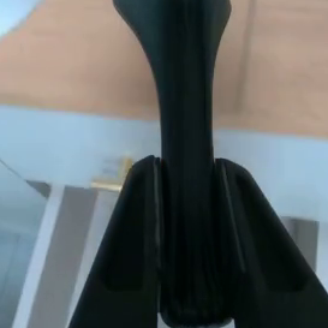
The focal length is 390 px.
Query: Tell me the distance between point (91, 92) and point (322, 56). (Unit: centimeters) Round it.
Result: About 14 centimeters apart.
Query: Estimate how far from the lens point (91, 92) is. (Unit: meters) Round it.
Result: The depth is 0.24 meters.
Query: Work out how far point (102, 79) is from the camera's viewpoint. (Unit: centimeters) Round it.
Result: Around 25 centimeters.
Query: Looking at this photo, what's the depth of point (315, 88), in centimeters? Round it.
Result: 23 centimeters or so.
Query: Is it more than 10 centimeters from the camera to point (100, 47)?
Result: yes
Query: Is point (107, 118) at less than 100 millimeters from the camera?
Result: no
